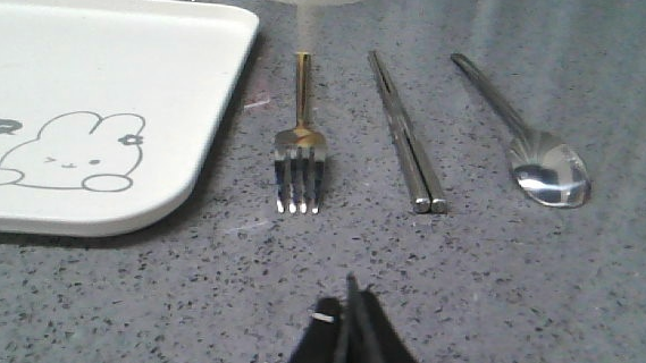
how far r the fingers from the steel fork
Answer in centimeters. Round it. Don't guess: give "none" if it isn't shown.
15cm.
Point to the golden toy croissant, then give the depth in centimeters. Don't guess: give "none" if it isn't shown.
none
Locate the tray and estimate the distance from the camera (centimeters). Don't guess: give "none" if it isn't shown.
(94,109), 30cm
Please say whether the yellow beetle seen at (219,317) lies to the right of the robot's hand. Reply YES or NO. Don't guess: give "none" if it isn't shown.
none
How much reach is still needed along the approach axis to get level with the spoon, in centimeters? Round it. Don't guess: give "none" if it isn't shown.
19cm.
